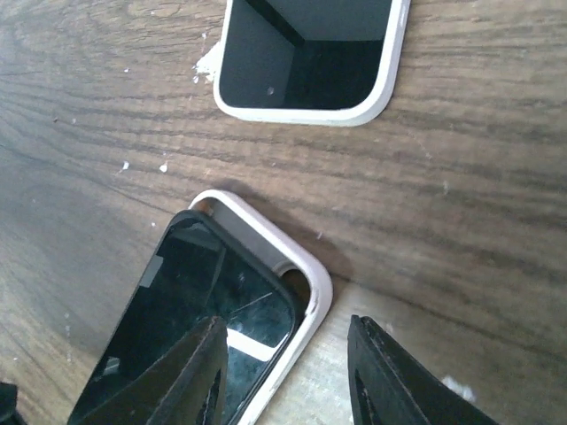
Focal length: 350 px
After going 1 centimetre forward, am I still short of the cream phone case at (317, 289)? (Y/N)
Y.
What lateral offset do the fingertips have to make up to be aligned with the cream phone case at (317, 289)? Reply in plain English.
The lateral offset of the cream phone case at (317, 289) from the gripper fingertips is 1 centimetre right.
